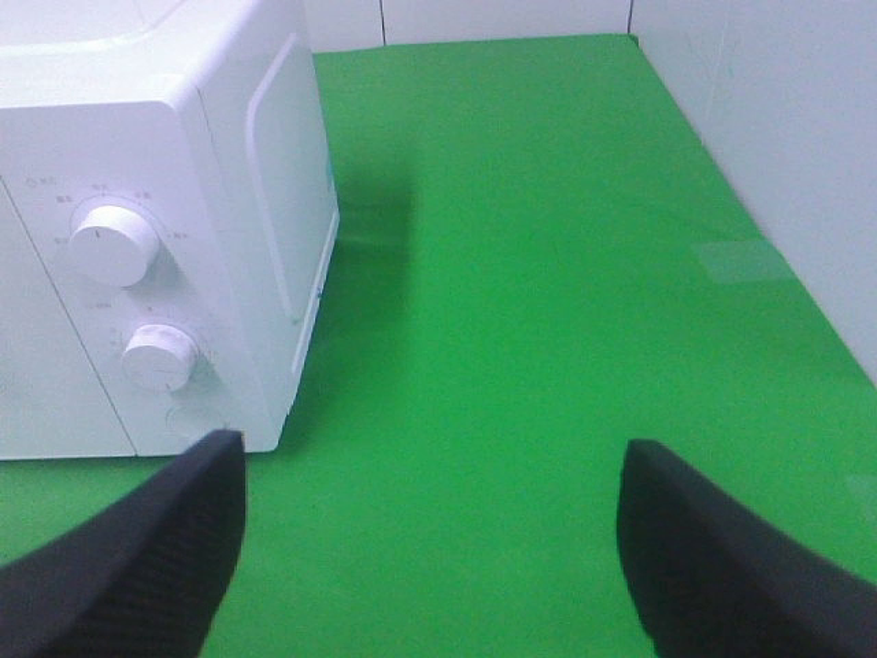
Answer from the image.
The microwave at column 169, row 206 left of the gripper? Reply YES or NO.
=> YES.
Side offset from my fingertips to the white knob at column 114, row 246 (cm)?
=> left: 15.1
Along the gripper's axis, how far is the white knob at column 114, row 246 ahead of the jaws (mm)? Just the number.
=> 220
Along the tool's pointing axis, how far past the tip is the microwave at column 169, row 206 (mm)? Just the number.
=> 231
